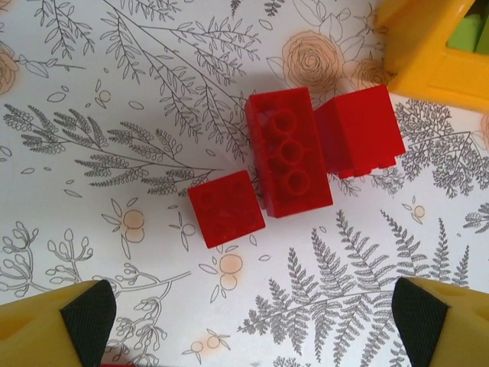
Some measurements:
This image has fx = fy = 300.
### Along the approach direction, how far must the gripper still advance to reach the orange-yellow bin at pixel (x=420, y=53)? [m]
about 0.089 m

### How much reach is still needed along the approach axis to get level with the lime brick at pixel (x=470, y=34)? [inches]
about 4.4 in

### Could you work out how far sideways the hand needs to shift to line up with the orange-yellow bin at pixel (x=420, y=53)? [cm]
8.3 cm right

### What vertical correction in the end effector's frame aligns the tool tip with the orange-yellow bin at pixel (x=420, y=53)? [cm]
6.6 cm up

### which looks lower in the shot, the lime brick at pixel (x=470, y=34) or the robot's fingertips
the robot's fingertips

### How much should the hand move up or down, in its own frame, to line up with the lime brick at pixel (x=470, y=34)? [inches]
2.9 in up

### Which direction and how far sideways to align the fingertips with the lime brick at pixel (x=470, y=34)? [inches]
4.7 in right

